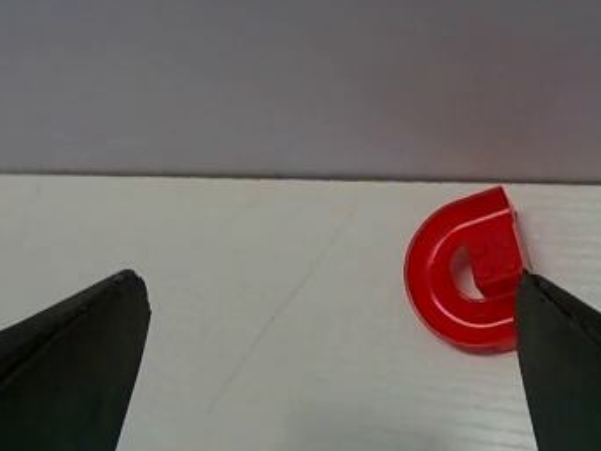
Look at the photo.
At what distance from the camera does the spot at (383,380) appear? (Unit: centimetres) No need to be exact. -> ~23 centimetres
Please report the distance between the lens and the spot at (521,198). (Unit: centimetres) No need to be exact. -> ~23 centimetres
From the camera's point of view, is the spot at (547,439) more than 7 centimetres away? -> Yep
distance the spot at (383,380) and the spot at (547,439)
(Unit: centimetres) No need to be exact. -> ~11 centimetres
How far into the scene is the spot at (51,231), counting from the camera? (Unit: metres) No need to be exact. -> ~0.36 metres
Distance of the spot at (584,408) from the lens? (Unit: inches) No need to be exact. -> ~4 inches
